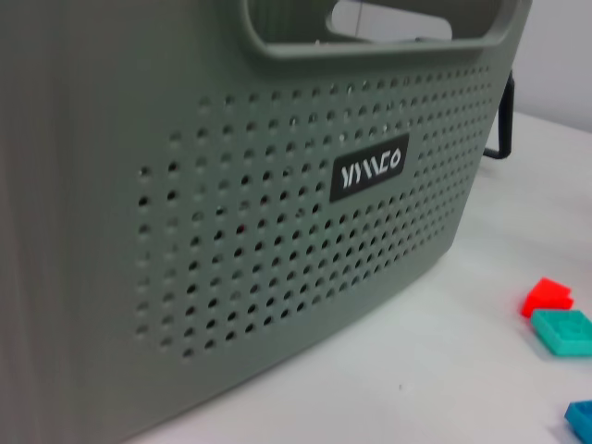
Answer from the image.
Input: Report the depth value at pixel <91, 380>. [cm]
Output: 19.4cm
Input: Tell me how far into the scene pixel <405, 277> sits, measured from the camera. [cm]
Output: 34.7cm
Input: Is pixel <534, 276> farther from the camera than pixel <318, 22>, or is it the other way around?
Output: Pixel <318, 22>
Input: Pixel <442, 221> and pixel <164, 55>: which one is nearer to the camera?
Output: Pixel <164, 55>
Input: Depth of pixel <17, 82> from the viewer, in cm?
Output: 14.0cm
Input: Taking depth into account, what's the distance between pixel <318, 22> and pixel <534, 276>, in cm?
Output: 26.4cm
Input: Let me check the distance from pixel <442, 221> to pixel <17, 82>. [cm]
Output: 27.6cm
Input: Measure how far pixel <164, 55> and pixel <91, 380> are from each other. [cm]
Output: 11.1cm
